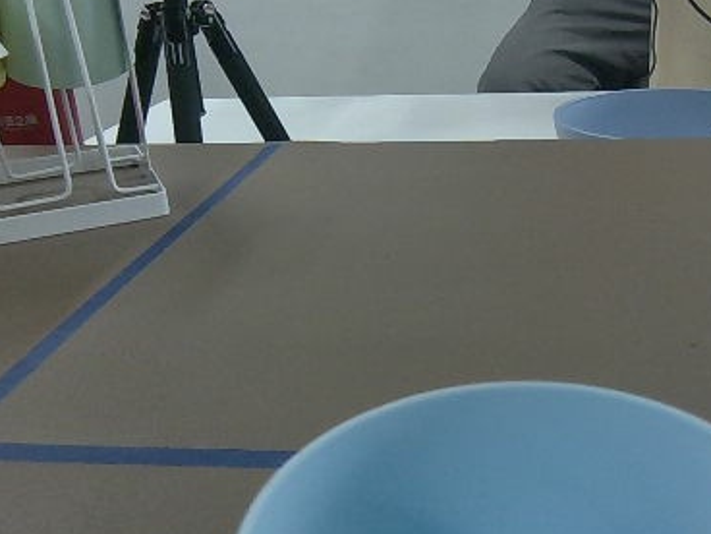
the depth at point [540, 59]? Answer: ~1.367 m
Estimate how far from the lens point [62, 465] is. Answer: ~0.301 m
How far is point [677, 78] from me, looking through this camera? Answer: ~1.168 m
